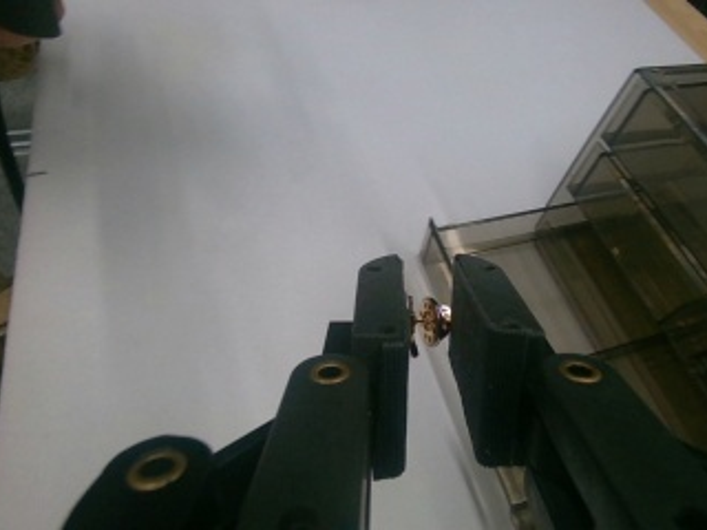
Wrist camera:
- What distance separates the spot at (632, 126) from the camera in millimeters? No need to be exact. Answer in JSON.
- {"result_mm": 193}
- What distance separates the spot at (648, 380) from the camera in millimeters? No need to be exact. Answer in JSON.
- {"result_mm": 216}
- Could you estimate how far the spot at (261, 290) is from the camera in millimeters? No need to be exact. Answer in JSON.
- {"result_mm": 230}
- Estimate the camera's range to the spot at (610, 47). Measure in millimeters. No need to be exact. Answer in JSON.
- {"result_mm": 394}
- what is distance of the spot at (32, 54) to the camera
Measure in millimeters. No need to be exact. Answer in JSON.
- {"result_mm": 291}
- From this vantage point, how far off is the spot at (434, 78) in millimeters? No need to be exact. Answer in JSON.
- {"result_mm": 342}
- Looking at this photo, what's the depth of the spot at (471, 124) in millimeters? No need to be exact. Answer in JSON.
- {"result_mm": 317}
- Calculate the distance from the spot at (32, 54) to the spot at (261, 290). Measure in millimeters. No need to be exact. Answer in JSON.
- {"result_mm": 210}
